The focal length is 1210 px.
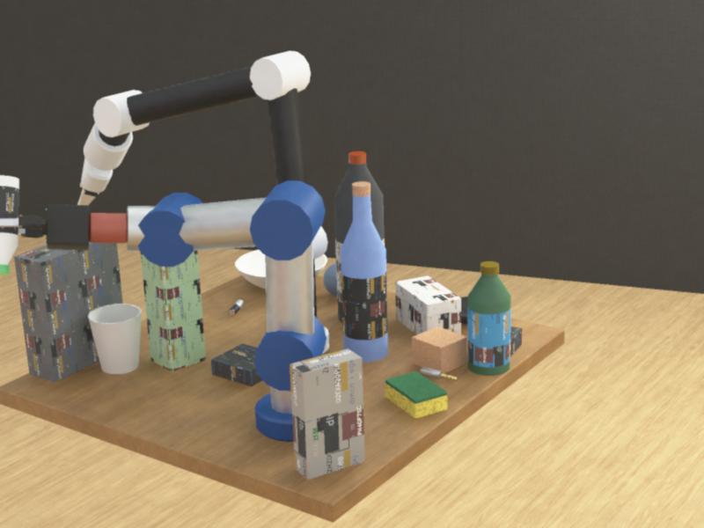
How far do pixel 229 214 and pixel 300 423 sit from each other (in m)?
0.32

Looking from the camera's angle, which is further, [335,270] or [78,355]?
[335,270]

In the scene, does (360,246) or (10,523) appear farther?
(10,523)

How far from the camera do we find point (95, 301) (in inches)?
80.35

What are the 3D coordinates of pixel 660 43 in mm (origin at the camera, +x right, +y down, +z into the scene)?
(1090, -779, 4263)

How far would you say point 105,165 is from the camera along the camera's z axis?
2145 millimetres

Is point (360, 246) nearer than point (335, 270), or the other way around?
point (360, 246)

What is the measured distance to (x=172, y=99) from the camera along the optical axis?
199.2cm

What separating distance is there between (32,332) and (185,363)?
0.843ft

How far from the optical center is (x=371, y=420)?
1.83 m

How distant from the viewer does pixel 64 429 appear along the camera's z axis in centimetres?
361.8

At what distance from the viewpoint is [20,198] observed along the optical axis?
17.957ft

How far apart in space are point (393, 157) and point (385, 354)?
277.3 cm

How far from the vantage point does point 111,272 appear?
81.11 inches

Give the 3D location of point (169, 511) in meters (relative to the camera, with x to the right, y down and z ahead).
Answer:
(-0.477, 0.648, 3.154)

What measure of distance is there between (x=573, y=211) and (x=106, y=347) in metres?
2.88

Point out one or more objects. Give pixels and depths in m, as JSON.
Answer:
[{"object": "sponge", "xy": [416, 394], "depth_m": 1.841}, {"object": "box", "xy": [237, 365], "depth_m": 1.970}]

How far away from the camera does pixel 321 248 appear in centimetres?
203.1
